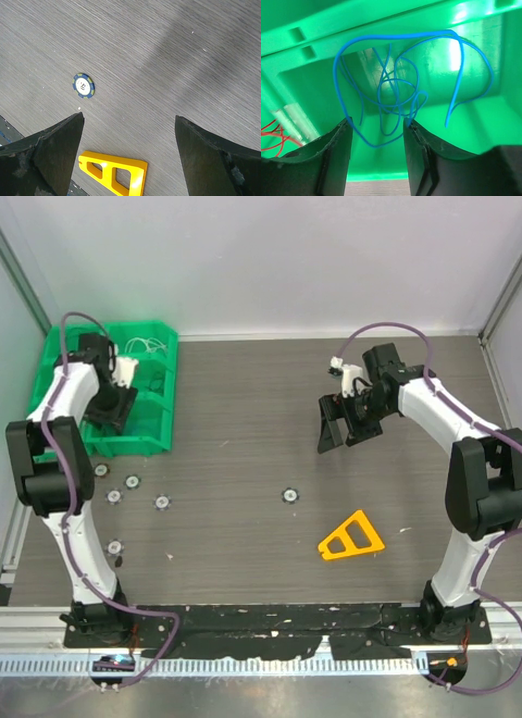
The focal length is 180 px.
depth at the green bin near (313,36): 8.5 centimeters
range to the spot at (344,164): 10.6 centimeters
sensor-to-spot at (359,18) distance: 7.8 centimeters
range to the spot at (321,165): 6.5 centimeters
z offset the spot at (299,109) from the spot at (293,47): 2.1 centimeters
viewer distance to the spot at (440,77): 17.4 centimeters
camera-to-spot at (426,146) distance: 8.5 centimeters
